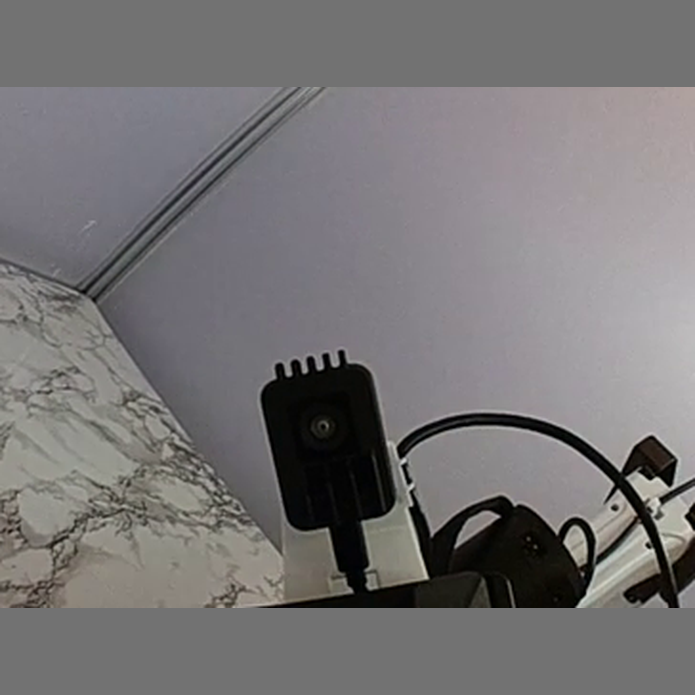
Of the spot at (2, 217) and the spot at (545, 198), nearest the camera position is the spot at (2, 217).
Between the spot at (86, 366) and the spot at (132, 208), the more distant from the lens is the spot at (132, 208).
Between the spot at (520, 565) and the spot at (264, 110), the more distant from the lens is the spot at (264, 110).
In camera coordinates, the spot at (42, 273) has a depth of 84.3 cm.
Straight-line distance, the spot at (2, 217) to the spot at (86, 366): 22.2 cm.
